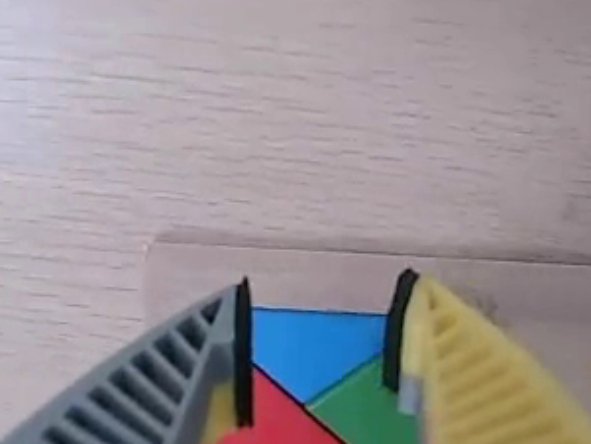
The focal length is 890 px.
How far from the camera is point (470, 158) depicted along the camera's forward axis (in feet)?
0.568

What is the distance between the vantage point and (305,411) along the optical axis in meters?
0.203

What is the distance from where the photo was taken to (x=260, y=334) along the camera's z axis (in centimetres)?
19.3

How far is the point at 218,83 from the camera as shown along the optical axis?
0.166 meters

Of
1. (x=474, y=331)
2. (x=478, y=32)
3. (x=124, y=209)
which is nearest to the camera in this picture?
(x=474, y=331)

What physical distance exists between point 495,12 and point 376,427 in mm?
98

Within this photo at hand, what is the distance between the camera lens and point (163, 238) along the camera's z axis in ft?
0.605

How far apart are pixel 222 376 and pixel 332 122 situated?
69 millimetres

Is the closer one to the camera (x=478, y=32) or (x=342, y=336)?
(x=478, y=32)

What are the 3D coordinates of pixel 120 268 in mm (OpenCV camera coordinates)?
(-37, 10, 188)

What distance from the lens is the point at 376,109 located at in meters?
0.168

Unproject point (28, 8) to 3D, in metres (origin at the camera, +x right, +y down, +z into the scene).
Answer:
(-0.048, -0.039, 0.160)

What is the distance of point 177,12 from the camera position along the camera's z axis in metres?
0.160

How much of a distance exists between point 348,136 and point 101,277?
6.2cm

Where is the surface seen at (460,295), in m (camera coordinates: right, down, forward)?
(0.035, 0.016, 0.190)

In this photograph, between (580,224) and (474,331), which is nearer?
(474,331)

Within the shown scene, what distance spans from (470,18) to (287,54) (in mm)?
33

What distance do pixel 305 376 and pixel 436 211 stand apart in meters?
0.048

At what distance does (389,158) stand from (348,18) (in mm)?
30

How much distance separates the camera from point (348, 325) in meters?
0.192

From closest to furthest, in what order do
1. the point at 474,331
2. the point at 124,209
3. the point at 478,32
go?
the point at 474,331, the point at 478,32, the point at 124,209

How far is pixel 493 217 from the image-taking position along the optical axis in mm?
181
